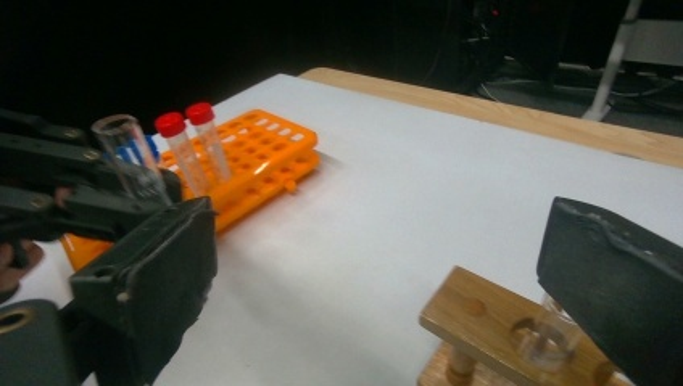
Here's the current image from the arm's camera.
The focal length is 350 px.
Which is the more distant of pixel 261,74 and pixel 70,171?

pixel 261,74

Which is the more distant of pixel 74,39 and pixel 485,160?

pixel 74,39

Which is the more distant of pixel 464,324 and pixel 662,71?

pixel 662,71

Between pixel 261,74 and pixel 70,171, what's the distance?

1320 mm

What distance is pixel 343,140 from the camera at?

448 mm

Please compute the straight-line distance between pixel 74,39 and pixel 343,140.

818 mm

